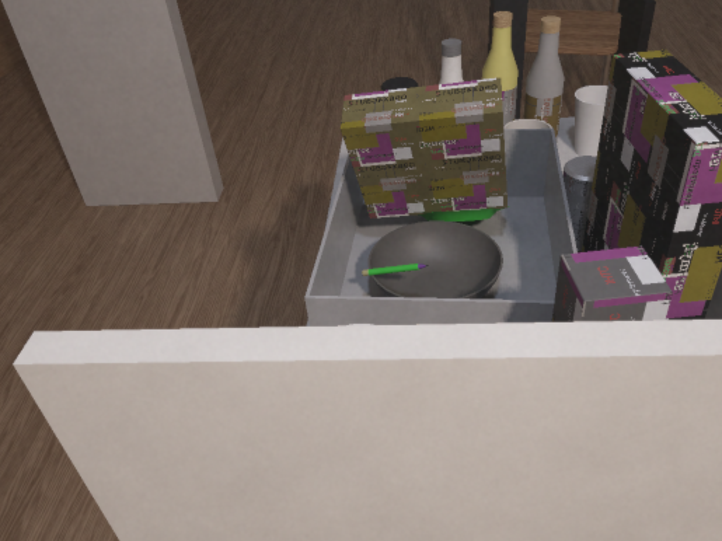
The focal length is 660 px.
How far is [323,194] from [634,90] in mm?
2053

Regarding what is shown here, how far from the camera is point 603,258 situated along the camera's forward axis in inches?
23.18

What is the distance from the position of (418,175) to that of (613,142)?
250 mm

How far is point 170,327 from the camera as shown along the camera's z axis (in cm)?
211.1

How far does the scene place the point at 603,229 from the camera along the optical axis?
78.8cm

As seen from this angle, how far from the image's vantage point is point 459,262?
929 millimetres

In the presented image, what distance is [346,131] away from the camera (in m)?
0.822

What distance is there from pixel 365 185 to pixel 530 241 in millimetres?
262

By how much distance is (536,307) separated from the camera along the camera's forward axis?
0.694 meters

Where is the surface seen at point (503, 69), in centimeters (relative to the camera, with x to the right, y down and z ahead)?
(23.7, -33.2, 110.5)

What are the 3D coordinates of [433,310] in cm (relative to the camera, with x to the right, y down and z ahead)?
(7.9, 4.3, 71.6)

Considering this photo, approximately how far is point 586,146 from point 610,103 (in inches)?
16.56

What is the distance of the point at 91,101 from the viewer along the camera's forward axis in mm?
2458

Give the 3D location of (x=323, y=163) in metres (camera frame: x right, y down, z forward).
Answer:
(-0.162, -0.460, 2.874)

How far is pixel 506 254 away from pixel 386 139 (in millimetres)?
258

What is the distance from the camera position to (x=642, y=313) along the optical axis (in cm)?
56.0

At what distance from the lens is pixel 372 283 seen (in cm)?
92.5
